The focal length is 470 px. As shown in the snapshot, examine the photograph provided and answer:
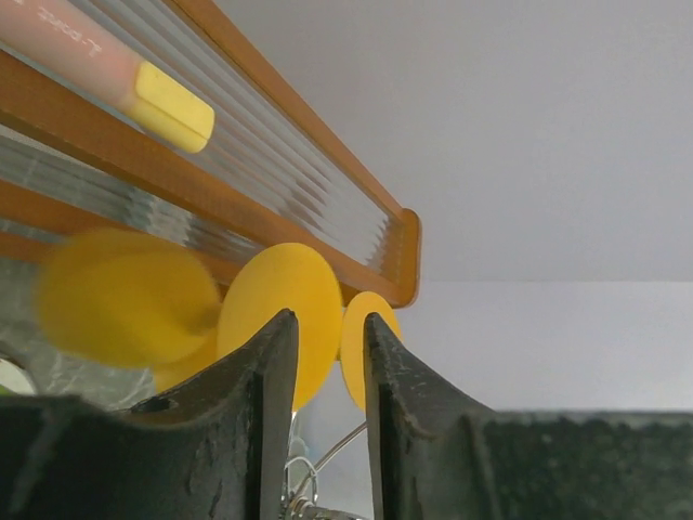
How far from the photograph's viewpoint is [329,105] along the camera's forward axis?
19.64 inches

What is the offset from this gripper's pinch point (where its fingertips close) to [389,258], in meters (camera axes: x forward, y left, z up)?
(0.331, -0.049, 0.020)

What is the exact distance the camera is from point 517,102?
17.79 inches

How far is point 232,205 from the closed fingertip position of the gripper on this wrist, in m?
0.113

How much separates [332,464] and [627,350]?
0.551 meters

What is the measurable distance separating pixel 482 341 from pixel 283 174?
0.659 m

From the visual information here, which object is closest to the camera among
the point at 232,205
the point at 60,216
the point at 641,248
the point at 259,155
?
the point at 232,205

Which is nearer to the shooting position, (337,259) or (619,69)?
(337,259)

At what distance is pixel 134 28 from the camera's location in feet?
0.607

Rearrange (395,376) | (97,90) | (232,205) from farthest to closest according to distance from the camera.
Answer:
(232,205) → (97,90) → (395,376)

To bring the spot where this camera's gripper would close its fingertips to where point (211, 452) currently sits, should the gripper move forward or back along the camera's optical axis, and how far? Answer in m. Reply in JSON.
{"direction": "back", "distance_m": 0.091}

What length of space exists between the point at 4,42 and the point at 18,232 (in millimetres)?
326

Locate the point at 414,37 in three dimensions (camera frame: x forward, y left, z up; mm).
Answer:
(399, -58, 191)

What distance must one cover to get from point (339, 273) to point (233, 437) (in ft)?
0.944

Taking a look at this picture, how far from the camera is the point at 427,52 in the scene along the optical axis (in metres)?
0.412

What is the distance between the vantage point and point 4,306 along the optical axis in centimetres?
40.7

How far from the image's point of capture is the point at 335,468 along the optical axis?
0.868 metres

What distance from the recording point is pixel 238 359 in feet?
0.331

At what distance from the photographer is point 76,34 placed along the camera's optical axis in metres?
0.151

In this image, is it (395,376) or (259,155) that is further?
(259,155)

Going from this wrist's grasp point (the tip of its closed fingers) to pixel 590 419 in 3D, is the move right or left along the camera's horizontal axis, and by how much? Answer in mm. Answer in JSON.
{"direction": "right", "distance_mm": 23}

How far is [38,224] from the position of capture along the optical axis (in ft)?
0.921

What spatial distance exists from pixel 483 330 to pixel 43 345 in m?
0.681

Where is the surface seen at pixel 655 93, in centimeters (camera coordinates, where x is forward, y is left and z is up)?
(41.7, -27.9, 15.0)

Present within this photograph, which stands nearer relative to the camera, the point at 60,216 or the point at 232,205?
the point at 232,205

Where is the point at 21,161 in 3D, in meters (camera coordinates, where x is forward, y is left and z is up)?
(0.274, 0.191, 0.058)

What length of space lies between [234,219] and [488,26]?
27.9cm
